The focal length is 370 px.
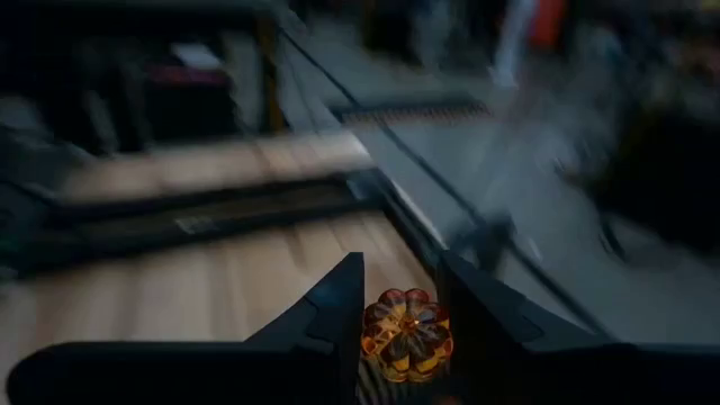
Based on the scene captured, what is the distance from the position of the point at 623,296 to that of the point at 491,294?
1738 millimetres

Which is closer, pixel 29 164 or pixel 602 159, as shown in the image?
pixel 29 164

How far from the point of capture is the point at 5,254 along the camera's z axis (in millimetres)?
266

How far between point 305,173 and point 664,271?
1848 millimetres

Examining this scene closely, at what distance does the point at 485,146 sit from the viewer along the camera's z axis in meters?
2.53

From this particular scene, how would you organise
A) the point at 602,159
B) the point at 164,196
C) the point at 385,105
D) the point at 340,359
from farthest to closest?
the point at 385,105 → the point at 602,159 → the point at 164,196 → the point at 340,359

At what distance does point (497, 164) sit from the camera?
7.615ft

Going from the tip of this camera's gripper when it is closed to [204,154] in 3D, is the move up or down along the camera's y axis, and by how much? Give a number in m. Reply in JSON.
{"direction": "up", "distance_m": 0.081}

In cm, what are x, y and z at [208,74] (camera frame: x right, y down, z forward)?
(-66.1, -54.9, 154.6)

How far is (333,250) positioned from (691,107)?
207.7 centimetres

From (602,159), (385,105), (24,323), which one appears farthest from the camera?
(385,105)

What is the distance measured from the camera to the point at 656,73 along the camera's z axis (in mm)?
2201

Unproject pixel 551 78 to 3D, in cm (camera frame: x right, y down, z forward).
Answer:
(207.2, -138.1, 399.1)

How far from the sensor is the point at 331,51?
13.671ft

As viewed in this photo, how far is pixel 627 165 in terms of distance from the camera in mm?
1818

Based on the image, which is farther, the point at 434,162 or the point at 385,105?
the point at 385,105

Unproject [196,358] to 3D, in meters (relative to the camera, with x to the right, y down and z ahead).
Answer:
(-0.016, 0.015, 0.035)

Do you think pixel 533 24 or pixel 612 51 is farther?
pixel 533 24

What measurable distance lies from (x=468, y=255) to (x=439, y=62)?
4.17 metres

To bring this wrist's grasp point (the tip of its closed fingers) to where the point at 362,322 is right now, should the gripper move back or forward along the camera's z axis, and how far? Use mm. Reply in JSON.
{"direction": "back", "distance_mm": 18}

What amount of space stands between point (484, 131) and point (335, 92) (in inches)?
49.43

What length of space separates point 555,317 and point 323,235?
11.63 inches

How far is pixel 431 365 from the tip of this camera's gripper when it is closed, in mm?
32

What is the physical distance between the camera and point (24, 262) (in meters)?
0.27

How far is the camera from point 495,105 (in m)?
3.20

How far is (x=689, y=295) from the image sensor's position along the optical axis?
1.48 m

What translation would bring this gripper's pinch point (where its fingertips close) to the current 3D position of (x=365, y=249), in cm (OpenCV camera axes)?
(-0.9, 2.4, 23.0)
